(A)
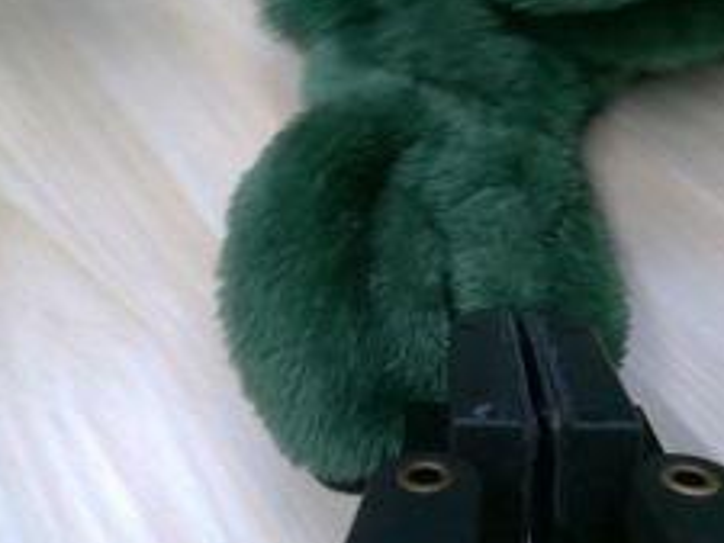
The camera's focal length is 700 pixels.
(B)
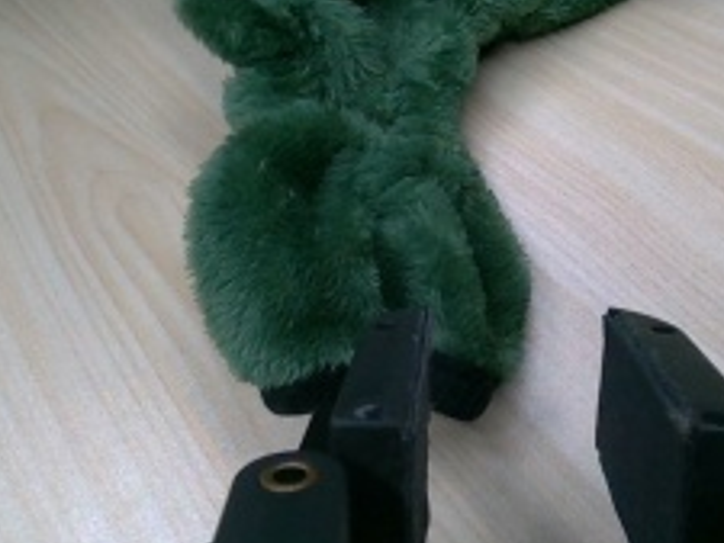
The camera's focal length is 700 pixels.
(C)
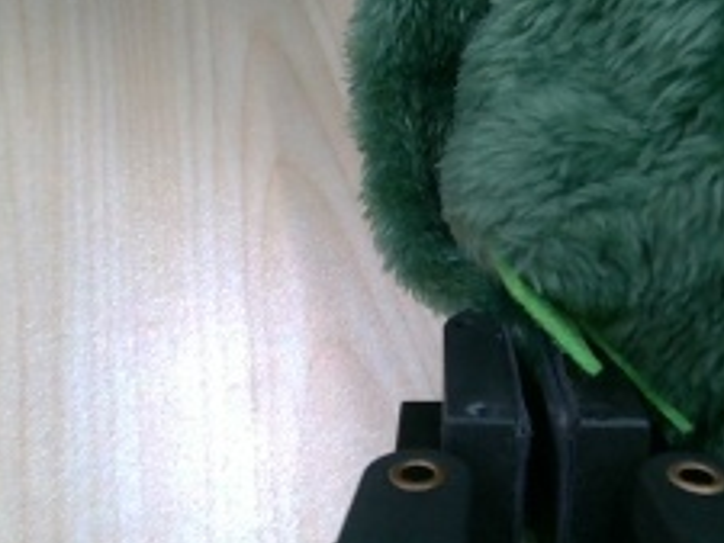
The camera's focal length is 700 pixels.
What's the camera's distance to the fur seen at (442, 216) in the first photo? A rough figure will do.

0.11 metres

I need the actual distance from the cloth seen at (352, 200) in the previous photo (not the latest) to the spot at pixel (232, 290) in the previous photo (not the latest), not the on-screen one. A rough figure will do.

0.03 metres

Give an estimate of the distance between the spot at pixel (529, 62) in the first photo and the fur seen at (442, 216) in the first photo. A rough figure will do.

0.04 metres

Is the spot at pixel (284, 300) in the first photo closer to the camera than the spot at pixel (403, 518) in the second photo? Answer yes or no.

No

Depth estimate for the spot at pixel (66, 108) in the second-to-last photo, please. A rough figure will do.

0.23 metres

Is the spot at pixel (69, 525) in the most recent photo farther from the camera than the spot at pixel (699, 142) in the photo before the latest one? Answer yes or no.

No

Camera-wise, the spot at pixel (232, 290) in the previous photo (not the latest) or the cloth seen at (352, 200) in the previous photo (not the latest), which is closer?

The spot at pixel (232, 290) in the previous photo (not the latest)

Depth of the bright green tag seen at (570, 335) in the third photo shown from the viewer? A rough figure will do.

0.07 metres

